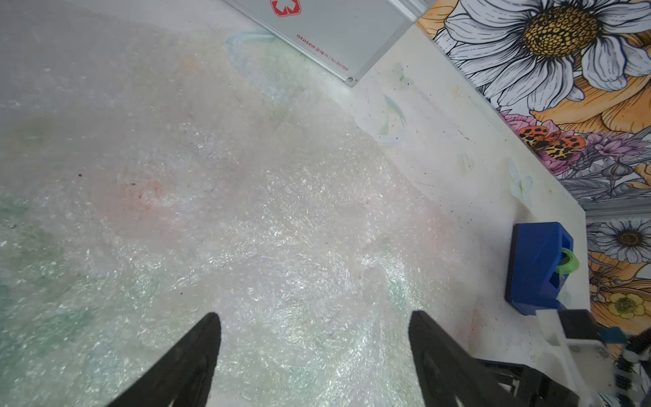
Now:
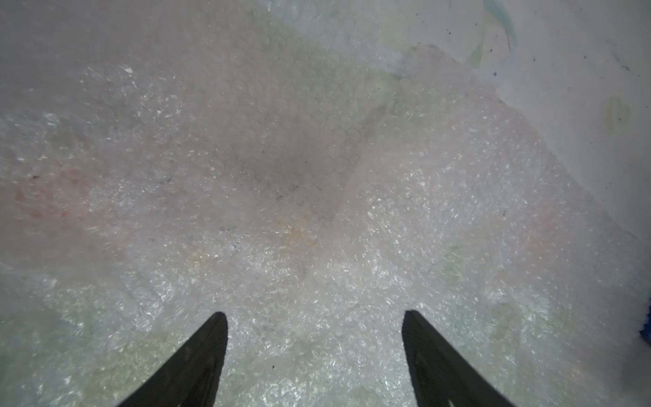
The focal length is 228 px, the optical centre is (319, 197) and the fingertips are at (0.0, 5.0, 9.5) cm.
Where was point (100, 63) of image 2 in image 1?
[181, 122]
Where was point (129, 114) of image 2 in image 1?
[193, 150]
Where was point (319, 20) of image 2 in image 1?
[299, 105]
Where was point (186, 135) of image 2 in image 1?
[224, 163]
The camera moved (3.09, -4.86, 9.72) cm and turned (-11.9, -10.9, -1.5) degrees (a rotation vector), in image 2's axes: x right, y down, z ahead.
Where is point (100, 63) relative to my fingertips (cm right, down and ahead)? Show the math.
Match in image 1: (181, 122)
Lens distortion: small
Corrected for the turn = (181, 122) rotated by (11.9, 10.9, 1.5) degrees = (228, 72)
Parallax in x = 228 − 100 = 128 px
Pixels from centre = 228 − 319 = -91 px
Depth = (focal length × move right − pixels from centre × move ahead) / parallax = (228 × 3.09 − (-91) × 9.72) / 128 = (704.52 − (-884.52)) / 128 = 1589.04 / 128 = 12.4 cm
Right of the camera ≈ -12.0 cm
Down from the camera ≈ -6.9 cm
Offset = (right, down, depth) − fingertips = (-12.0, -6.9, 12.4) − (0.0, 5.0, 9.5) = (-12.0, -11.9, 2.9) cm
If I closed now, would that point be between the fingertips? no
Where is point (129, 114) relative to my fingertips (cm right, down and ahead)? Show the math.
Match in image 1: (193, 150)
Lens distortion: small
Corrected for the turn = (193, 150) rotated by (11.9, 10.9, 1.5) degrees = (241, 101)
Parallax in x = 241 − 129 = 112 px
Pixels from centre = 241 − 319 = -78 px
Depth = (focal length × move right − pixels from centre × move ahead) / parallax = (228 × 3.09 − (-78) × 9.72) / 112 = (704.52 − (-758.16)) / 112 = 1462.68 / 112 = 13.1 cm
Right of the camera ≈ -11.0 cm
Down from the camera ≈ -4.5 cm
Offset = (right, down, depth) − fingertips = (-11.0, -4.5, 13.1) − (0.0, 5.0, 9.5) = (-11.0, -9.5, 3.6) cm
If I closed now, would that point be between the fingertips? no
